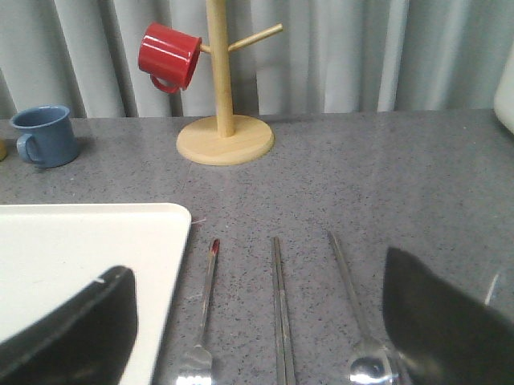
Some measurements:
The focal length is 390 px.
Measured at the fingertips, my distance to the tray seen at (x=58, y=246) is 37 cm.
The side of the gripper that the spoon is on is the right.
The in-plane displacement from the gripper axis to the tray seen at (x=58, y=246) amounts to 21 cm left and 14 cm down.
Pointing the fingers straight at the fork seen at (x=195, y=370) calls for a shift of 5 cm left and 17 cm down.
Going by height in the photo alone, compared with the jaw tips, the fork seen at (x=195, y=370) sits lower.
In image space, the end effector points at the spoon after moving down.
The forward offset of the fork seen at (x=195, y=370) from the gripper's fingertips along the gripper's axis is 13 cm.
